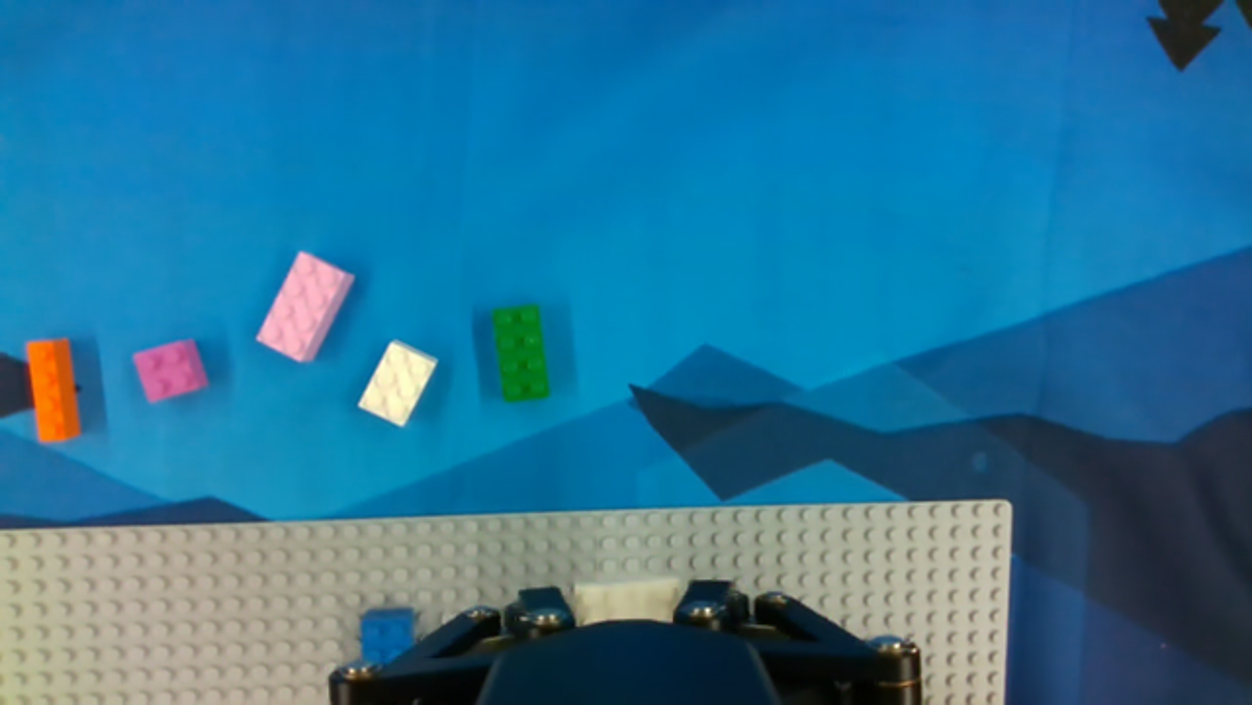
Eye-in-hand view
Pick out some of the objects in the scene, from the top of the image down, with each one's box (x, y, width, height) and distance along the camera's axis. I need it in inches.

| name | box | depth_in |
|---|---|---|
| light pink lego brick | [258, 253, 96, 109] | 11.3 |
| green lego brick | [493, 306, 57, 95] | 11.6 |
| orange lego brick | [27, 339, 53, 104] | 11.2 |
| light pink lego brick | [133, 341, 74, 62] | 11.3 |
| blue lego brick | [360, 609, 57, 55] | 11.6 |

